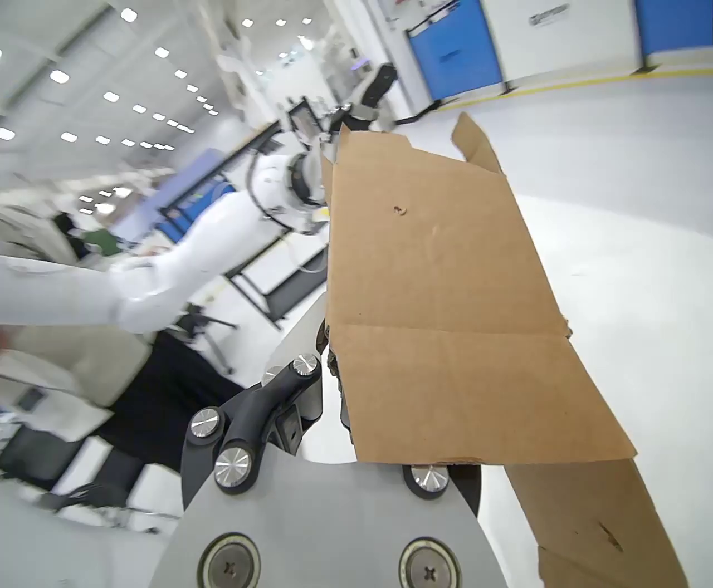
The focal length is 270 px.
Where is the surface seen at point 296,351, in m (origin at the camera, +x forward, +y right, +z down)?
(0.094, -0.016, 0.023)

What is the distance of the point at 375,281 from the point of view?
8.4cm

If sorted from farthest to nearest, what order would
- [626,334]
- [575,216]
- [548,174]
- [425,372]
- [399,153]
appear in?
[548,174]
[575,216]
[626,334]
[399,153]
[425,372]

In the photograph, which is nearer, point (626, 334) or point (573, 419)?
point (573, 419)

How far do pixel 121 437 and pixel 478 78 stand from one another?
163.21 inches

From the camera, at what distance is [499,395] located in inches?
2.43

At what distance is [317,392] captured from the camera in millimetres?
85

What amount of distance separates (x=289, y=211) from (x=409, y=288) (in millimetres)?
316

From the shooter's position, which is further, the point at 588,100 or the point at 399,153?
the point at 588,100

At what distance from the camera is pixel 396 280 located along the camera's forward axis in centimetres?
8.4

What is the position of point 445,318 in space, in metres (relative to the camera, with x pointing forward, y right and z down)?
(0.076, 0.030, 0.010)

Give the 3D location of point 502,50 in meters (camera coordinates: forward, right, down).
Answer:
(2.468, 1.646, -2.364)

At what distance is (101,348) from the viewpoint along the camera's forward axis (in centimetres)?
56.5

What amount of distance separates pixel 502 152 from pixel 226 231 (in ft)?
8.059

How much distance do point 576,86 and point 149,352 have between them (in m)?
3.520

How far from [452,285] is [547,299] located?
0.107ft

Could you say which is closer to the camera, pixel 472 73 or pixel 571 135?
pixel 571 135

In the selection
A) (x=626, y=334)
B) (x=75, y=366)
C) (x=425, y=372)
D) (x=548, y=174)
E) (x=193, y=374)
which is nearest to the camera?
(x=425, y=372)

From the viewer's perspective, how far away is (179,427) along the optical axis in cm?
71.8

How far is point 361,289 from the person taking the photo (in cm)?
8.1

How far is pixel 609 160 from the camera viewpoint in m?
1.366

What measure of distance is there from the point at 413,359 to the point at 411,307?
0.055ft

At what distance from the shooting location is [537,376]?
0.218 ft
